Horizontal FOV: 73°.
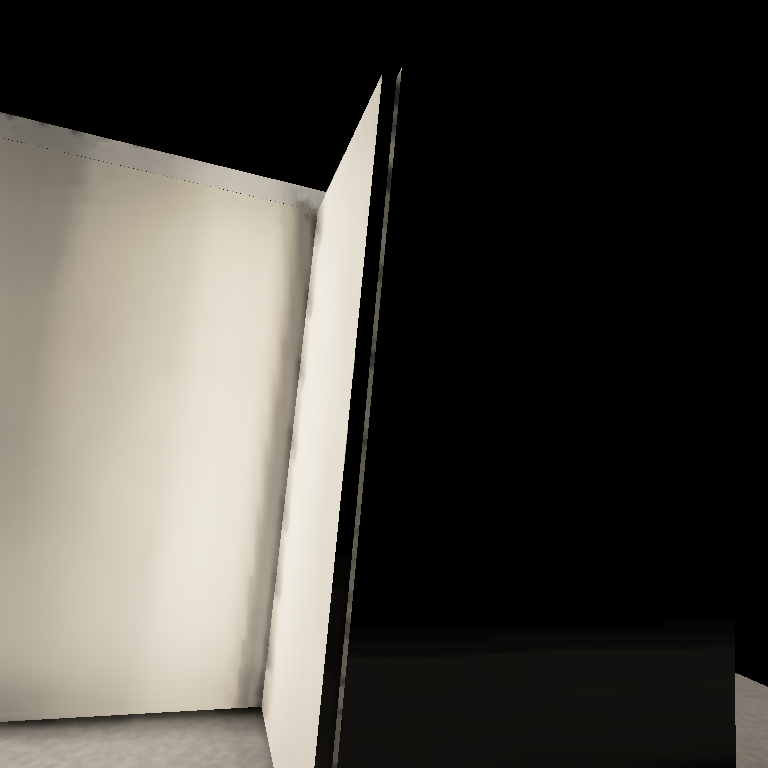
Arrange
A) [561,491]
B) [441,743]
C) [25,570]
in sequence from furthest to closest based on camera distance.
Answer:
[25,570] > [561,491] > [441,743]

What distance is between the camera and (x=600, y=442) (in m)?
1.791

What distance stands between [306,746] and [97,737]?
1.114m

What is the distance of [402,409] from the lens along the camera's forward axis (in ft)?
5.164

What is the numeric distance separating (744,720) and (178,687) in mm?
2890

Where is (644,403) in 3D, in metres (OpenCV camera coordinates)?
(0.934, 0.070, 1.870)

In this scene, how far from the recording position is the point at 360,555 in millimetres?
1485

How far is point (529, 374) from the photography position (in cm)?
173.0

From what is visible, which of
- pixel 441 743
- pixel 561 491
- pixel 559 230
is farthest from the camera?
pixel 559 230

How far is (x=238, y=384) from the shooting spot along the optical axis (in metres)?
2.545

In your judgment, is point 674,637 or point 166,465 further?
point 166,465

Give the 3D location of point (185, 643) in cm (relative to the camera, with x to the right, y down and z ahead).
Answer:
(-89.4, 116.9, 234.9)

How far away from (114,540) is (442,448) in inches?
63.68

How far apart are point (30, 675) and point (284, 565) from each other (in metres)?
1.105

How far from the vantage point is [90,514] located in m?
2.286

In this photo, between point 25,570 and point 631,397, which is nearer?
point 631,397

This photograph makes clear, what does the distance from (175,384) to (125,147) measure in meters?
1.165

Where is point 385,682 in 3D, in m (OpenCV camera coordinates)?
(0.004, 0.841, 1.469)

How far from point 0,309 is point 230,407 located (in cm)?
105.2

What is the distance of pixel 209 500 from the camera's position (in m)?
2.446

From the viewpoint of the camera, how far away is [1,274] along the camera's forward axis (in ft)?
7.473

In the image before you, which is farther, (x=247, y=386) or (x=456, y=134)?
(x=247, y=386)

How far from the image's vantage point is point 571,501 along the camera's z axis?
1728 millimetres
